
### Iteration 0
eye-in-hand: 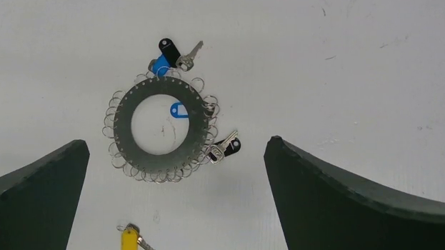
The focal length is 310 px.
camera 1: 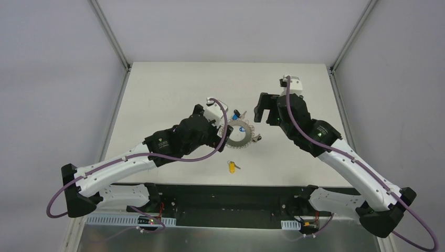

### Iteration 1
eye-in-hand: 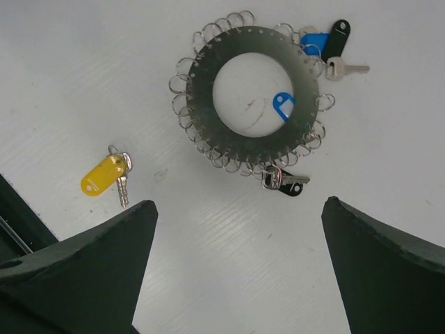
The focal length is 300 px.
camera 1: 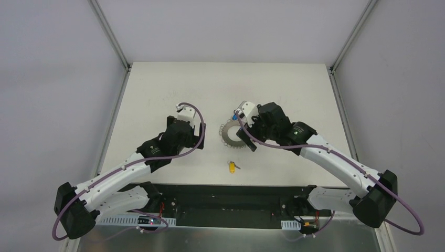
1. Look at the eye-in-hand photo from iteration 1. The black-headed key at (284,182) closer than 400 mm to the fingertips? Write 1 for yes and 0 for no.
1
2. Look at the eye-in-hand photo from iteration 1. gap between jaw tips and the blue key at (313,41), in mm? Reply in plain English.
approx 241 mm
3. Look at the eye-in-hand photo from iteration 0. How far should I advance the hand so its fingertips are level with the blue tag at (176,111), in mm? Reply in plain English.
Approx. 194 mm.
